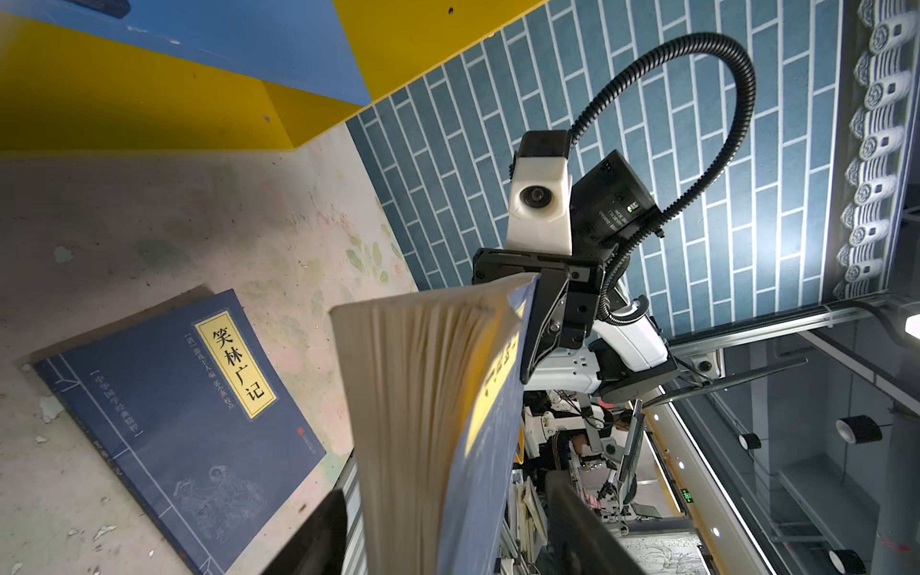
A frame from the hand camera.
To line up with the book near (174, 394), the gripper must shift left.
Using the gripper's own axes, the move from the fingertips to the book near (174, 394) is 0.209 m left, 0.075 m down and 0.138 m forward.
